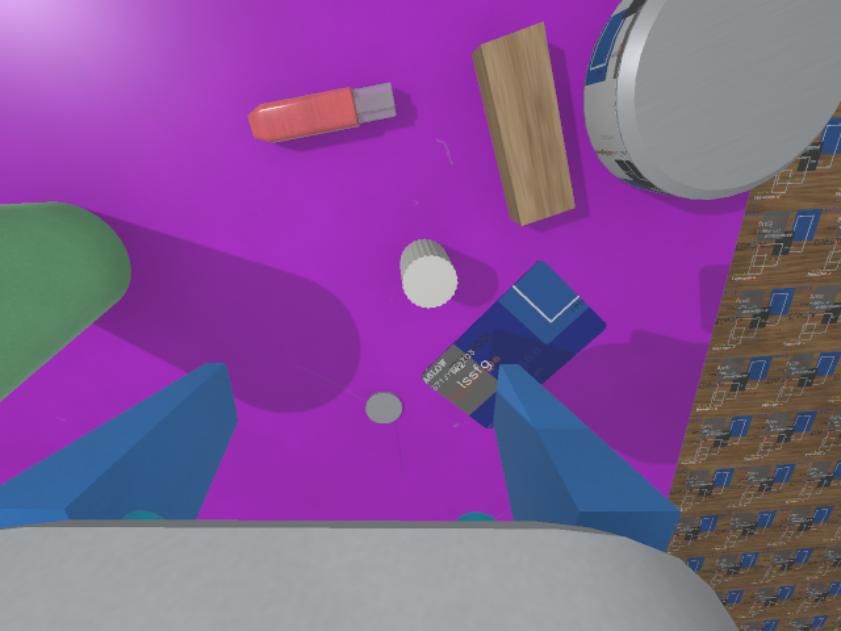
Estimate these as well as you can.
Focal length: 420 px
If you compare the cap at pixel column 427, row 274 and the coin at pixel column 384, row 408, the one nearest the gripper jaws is the cap.
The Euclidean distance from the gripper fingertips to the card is 136 mm.
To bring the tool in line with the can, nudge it right.
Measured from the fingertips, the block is 124 mm away.
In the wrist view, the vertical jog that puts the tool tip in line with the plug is 58 mm up.
